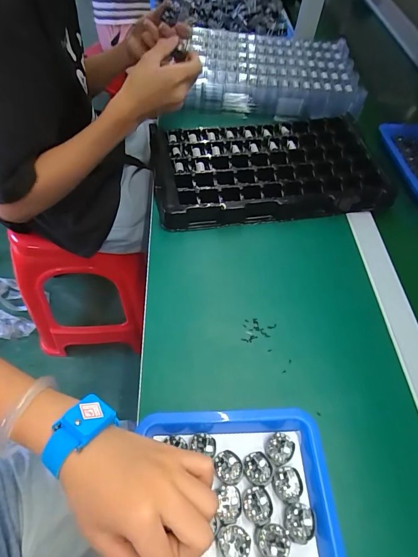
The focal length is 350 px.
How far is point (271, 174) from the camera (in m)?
0.55
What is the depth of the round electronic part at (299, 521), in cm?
30.1
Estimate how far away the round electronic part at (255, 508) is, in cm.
30.7
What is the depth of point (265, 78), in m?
0.68
